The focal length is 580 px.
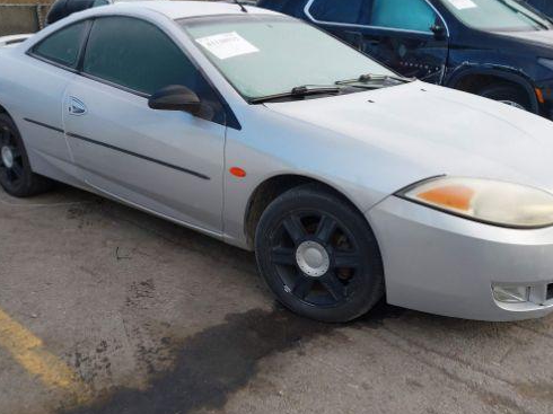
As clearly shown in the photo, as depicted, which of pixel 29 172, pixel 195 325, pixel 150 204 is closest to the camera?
pixel 195 325

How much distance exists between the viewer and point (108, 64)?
3582 mm

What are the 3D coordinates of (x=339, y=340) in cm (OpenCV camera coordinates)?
(28, 60, 266)

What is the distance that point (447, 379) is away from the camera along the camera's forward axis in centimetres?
240

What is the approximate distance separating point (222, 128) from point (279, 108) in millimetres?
304

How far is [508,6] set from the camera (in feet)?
19.6

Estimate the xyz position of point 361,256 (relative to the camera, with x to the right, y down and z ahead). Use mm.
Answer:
(373, 217, 2553)

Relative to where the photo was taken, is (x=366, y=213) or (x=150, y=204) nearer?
(x=366, y=213)

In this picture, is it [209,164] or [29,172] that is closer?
[209,164]

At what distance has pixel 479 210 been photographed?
2.34 m

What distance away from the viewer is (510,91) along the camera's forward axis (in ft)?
16.8

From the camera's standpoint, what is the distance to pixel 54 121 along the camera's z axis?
383 centimetres

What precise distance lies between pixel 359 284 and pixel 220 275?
3.22 feet

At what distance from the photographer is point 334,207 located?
2.57 meters

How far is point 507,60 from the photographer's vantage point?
5041mm

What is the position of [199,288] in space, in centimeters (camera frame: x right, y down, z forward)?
(-42, 44, 317)

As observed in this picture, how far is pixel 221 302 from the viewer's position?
9.88 feet

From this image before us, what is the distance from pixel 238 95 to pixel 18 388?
5.42ft

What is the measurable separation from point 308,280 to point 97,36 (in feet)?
7.14

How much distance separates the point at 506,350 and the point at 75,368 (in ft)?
6.12

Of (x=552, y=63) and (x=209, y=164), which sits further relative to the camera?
(x=552, y=63)

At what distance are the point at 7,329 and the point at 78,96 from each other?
5.05 ft

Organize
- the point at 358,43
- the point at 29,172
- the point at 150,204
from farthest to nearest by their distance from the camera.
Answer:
the point at 358,43, the point at 29,172, the point at 150,204
